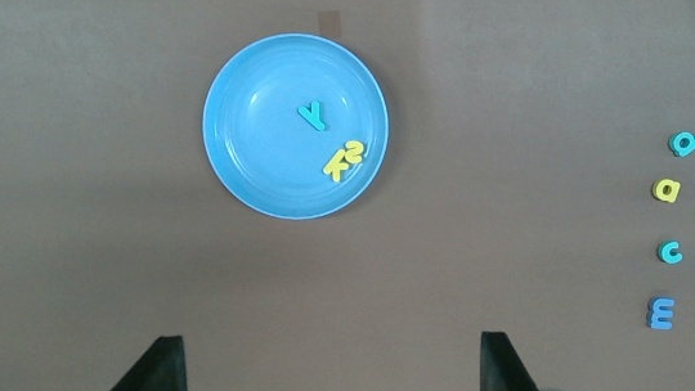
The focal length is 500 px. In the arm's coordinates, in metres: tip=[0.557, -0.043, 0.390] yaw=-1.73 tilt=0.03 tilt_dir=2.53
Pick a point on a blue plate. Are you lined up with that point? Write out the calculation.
Blue plate: at (241, 162)
Spot straight below the gripper: (361, 173)
Gap right in the image ~ -0.134 m
Gap up in the image ~ 0.014 m
Image right, in the arm's axes = (cos(yaw), sin(yaw)) = (cos(-1.73), sin(-1.73)) = (-0.159, -0.987)
Image up, in the arm's axes = (-sin(yaw), cos(yaw)) = (0.987, -0.159)
Move = gap right * image right + gap up * image up = -0.134 * (-0.159, -0.987) + 0.014 * (0.987, -0.159) = (0.035, 0.130) m
Target = tip + move = (0.557, -0.043) + (0.035, 0.130) = (0.592, 0.087) m
Length of the move = sqrt(0.035**2 + 0.130**2) = 0.135 m
Lined up (within 0.02 m)? 0.135 >= 0.02, so no
